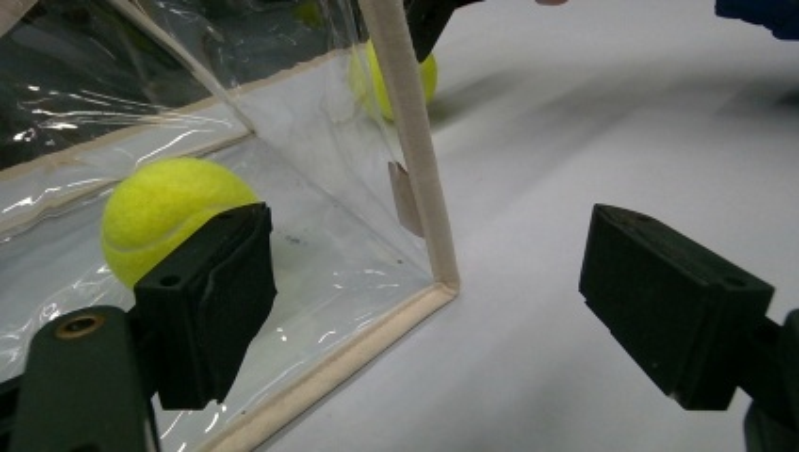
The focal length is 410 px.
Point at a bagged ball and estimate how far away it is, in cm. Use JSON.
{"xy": [170, 213], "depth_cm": 15.8}
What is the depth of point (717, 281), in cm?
6.8
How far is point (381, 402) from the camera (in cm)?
14.8
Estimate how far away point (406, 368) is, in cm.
15.7
